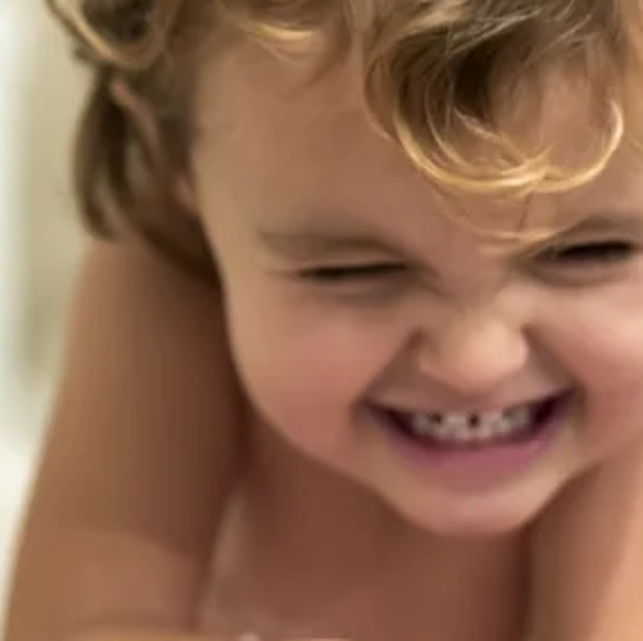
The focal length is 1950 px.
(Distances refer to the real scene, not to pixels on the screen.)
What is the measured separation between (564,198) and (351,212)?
0.20ft

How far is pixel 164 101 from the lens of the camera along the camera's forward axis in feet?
2.10

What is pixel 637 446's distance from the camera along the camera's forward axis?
641mm

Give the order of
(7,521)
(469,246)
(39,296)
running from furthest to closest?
(39,296), (7,521), (469,246)

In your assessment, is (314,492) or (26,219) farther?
(26,219)

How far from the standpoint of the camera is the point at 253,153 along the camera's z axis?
572 millimetres

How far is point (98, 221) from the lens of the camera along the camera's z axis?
74 cm

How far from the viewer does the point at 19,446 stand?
48.9 inches

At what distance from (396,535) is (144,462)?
0.09 meters

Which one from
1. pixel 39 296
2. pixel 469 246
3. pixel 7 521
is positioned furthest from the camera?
pixel 39 296

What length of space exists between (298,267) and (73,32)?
0.16 meters

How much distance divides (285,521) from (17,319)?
65 centimetres

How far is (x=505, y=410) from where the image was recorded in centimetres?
59

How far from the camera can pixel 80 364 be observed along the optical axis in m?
0.73

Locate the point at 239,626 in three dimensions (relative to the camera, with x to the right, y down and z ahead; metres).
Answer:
(-0.03, 0.12, 0.74)

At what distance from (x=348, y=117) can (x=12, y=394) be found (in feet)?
2.68

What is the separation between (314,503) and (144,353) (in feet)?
0.28

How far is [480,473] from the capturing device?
0.60 meters

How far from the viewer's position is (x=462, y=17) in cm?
52

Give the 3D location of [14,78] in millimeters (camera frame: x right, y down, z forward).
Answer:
(-201, -159, 1287)

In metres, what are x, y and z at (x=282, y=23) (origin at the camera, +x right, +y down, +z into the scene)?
(-0.01, -0.08, 0.55)

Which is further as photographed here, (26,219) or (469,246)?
(26,219)

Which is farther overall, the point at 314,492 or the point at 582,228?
the point at 314,492
